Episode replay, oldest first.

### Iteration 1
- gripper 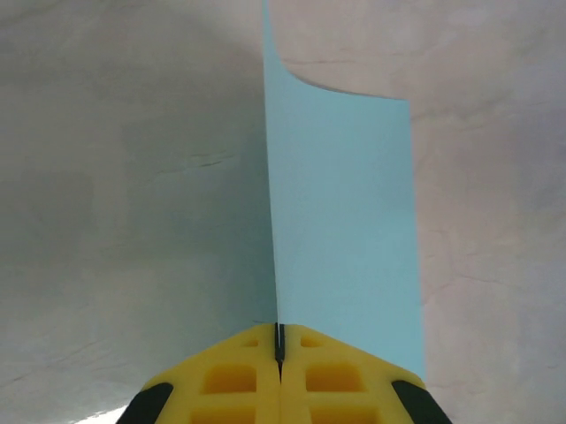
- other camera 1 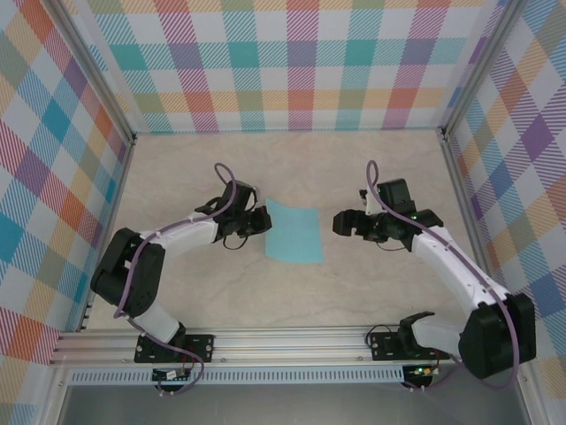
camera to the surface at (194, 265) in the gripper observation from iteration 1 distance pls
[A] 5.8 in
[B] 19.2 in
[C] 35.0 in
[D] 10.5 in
A

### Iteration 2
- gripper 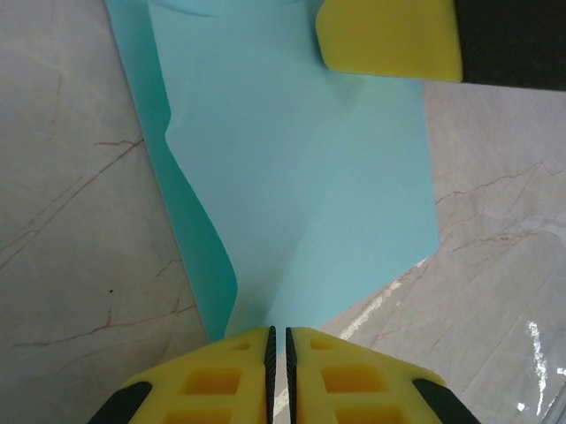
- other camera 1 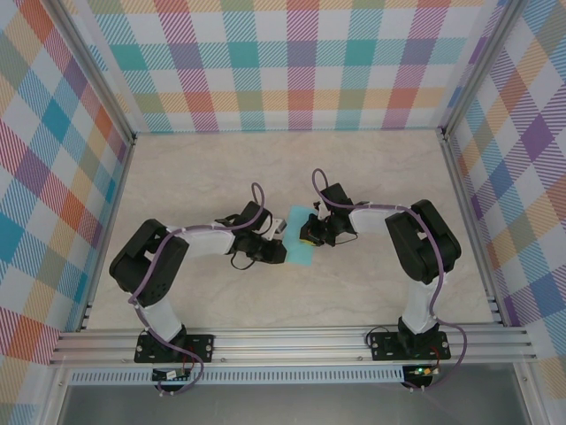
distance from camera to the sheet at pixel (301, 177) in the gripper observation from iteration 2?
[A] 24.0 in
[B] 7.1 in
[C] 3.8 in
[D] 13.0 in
C
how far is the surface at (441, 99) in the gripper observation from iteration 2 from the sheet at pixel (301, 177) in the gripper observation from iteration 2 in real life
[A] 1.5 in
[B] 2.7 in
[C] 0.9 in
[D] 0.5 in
B
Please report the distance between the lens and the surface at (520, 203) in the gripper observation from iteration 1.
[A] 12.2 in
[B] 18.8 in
A
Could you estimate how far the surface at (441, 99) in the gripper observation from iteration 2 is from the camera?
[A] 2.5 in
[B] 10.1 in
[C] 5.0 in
C
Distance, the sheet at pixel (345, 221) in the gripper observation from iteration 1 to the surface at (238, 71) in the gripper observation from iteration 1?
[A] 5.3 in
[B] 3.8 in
B
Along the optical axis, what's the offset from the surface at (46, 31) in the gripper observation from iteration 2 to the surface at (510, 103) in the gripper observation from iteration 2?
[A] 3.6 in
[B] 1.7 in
A
